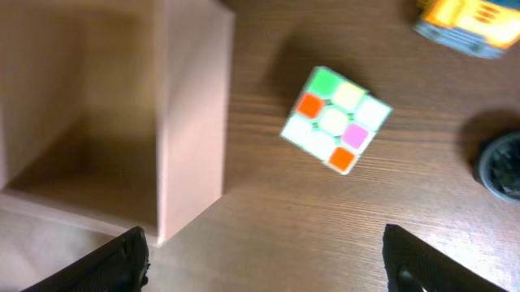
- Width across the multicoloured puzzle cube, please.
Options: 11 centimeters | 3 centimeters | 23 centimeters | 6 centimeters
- 6 centimeters
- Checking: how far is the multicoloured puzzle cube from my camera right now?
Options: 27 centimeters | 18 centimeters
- 18 centimeters
